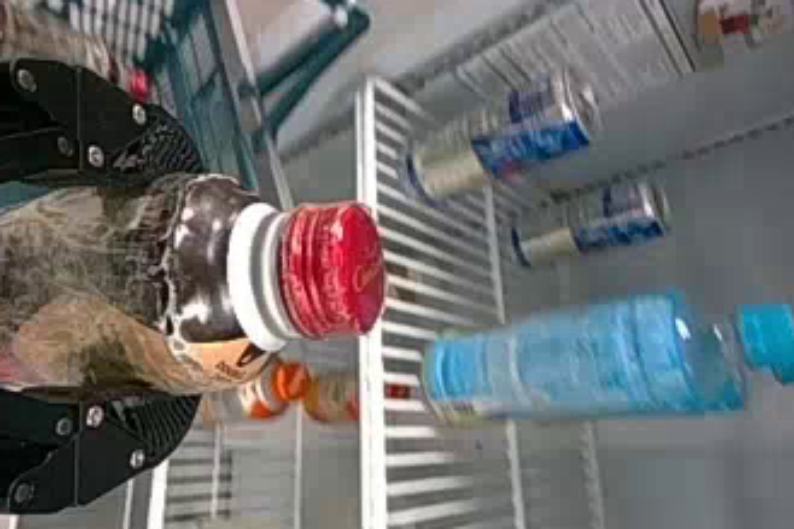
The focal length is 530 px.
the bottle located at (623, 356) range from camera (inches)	10.7
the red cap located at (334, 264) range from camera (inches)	4.6
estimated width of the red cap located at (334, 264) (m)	0.025
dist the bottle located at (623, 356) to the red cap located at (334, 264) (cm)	21.1
